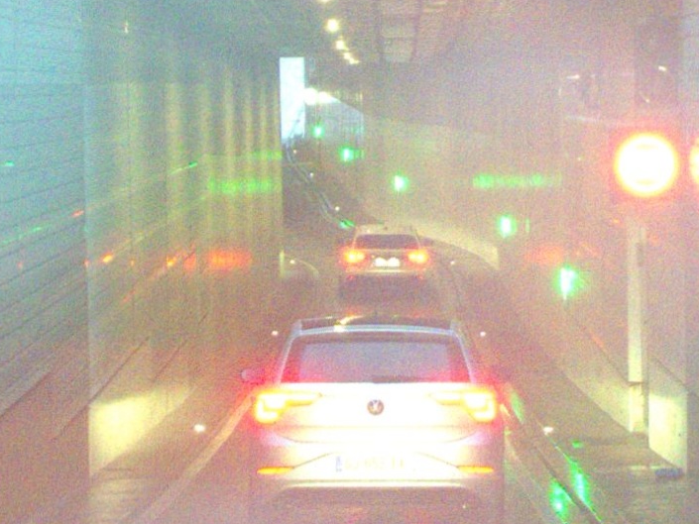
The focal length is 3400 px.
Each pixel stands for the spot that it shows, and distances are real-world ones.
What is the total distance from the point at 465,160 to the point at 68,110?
4.00 metres

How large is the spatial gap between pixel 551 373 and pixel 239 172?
25309 mm

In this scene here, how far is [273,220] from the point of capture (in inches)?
837

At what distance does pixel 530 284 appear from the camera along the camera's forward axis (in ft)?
70.1

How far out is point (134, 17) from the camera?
97.9 ft

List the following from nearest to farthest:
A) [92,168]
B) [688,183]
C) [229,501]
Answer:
[229,501], [92,168], [688,183]

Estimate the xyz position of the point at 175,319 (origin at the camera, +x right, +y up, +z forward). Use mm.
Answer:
(-1757, -582, 34463)

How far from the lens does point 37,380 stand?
21.7m

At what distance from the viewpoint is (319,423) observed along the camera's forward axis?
21.3 metres

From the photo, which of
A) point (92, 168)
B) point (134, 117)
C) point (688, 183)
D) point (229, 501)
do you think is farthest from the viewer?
point (134, 117)

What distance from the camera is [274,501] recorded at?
21.2 m

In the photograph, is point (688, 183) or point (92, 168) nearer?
point (92, 168)

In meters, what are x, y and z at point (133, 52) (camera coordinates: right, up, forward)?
(-1.87, 1.81, 29.56)

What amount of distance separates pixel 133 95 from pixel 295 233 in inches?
342

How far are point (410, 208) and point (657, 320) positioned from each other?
1307 cm

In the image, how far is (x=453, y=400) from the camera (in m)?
21.3

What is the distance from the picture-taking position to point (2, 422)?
19.9 meters

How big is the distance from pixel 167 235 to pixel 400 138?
12.2m

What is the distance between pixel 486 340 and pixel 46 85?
3611 millimetres

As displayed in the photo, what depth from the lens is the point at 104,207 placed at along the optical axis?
88.4 ft

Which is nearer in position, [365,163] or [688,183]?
[365,163]

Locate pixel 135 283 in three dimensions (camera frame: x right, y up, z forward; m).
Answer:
(-1.86, -0.19, 29.52)
